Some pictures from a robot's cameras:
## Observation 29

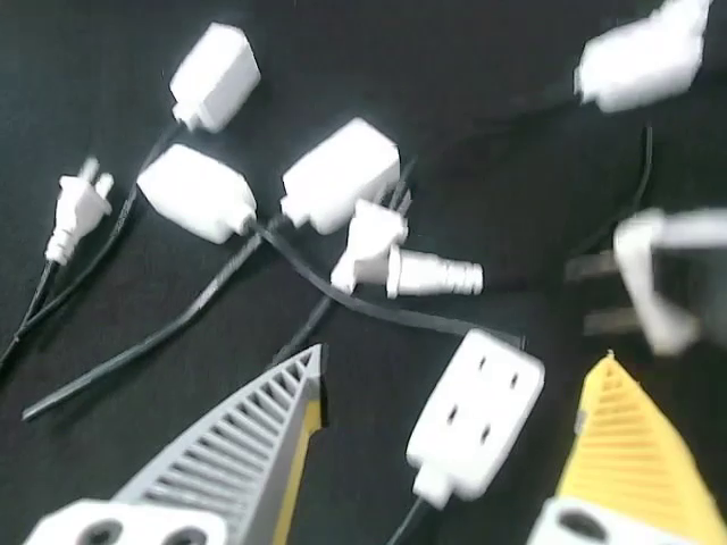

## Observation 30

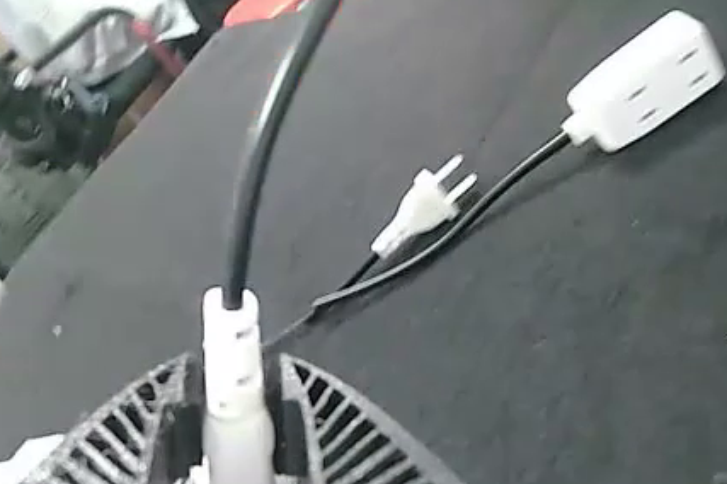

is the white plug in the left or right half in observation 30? right
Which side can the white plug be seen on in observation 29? left
